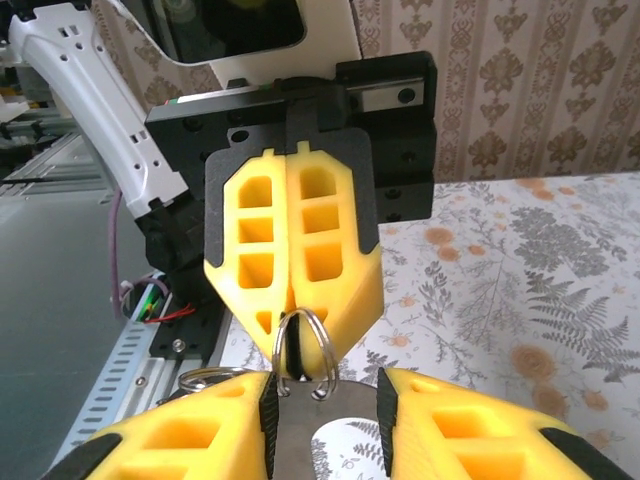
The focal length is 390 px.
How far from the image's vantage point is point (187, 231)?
40.5 centimetres

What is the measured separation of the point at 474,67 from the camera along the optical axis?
628 millimetres

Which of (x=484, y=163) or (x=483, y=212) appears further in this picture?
(x=484, y=163)

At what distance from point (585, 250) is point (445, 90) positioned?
0.332 metres

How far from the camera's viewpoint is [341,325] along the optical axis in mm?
104

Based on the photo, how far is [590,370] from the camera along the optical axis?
37.3cm

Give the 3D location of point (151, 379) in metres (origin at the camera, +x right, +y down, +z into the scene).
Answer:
(-0.181, 0.148, 0.409)

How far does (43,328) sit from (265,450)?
0.526 metres

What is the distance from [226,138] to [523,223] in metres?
0.531

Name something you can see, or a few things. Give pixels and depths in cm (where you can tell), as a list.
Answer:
- small split ring (301,346)
- flat metal blade (296,430): 10.5 cm

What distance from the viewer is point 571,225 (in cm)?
54.9

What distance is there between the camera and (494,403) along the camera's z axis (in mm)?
71

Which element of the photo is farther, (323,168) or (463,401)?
(323,168)

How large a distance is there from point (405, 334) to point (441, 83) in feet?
1.432

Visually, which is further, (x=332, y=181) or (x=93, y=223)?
(x=93, y=223)

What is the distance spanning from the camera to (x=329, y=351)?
0.326ft

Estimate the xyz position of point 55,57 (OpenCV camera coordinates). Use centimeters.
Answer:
(-23.6, -16.1, 34.0)

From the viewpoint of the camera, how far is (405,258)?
52.4 cm
